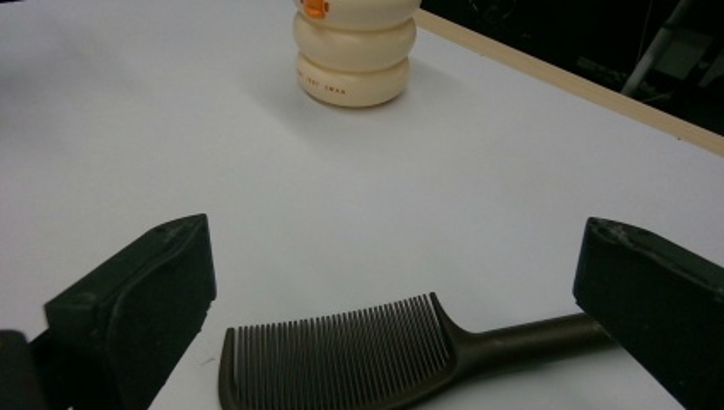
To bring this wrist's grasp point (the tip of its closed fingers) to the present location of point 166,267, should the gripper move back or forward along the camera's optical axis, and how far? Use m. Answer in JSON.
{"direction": "back", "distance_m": 0.045}

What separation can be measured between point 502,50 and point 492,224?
33.5cm

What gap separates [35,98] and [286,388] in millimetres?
327

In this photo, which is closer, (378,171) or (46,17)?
(378,171)

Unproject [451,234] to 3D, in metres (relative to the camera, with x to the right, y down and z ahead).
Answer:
(0.055, 0.019, 0.227)

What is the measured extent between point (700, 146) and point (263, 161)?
36.8cm

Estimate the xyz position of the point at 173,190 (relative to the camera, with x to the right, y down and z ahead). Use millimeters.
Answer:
(-122, -9, 240)

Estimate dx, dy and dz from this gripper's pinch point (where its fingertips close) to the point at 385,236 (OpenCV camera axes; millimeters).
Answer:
(5, 13, 111)

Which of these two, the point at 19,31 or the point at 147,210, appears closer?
the point at 147,210

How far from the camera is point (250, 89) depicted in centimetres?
33.4

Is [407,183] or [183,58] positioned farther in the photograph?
[183,58]

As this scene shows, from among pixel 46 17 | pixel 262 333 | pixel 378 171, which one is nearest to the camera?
pixel 262 333

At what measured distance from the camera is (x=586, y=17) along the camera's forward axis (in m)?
1.412

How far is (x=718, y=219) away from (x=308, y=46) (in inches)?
12.40

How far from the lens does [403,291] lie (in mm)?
198

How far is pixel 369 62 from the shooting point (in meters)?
0.283

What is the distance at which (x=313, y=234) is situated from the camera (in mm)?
221

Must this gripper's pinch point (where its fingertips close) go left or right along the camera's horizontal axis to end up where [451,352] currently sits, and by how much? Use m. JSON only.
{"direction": "right", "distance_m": 0.032}

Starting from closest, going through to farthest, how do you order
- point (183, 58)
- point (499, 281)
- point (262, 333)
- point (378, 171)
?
point (262, 333) < point (499, 281) < point (378, 171) < point (183, 58)

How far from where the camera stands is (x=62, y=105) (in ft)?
0.990

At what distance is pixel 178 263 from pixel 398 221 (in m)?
0.172

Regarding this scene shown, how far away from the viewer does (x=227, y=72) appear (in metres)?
0.354

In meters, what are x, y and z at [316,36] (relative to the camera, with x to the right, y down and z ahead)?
(-0.033, -0.125, 0.277)

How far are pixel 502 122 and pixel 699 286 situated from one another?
0.276 metres

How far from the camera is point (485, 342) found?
0.168 metres

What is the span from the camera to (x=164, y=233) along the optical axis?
7.6 centimetres

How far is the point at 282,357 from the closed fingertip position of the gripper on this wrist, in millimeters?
94
